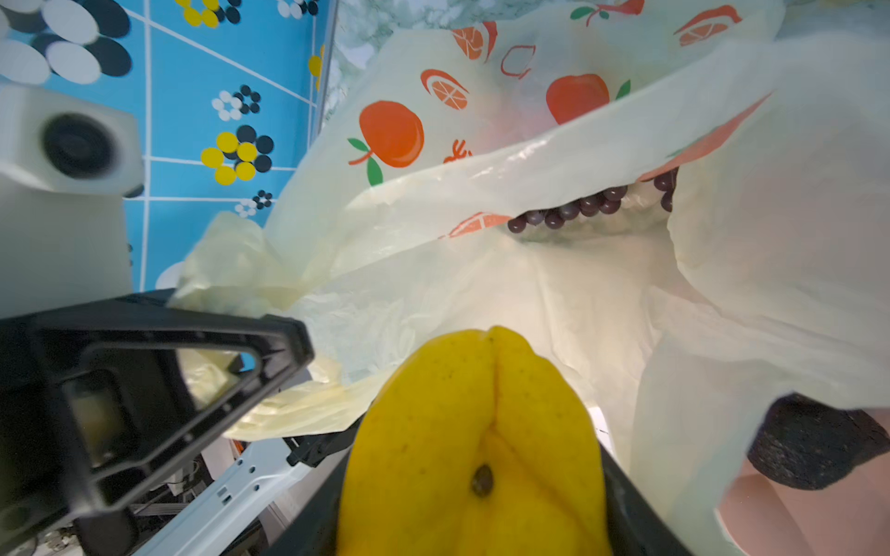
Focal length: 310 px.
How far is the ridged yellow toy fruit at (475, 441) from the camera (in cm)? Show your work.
Actual span: about 5.6 cm
Endpoints: (355, 441), (598, 441)
Span in the image = 598 - 355 = 243 px
Depth = focal length * actual span / span in the image = 310 * 5.6 / 243 = 7.1 cm
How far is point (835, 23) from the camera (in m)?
0.210
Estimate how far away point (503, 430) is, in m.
0.074
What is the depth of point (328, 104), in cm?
46.6
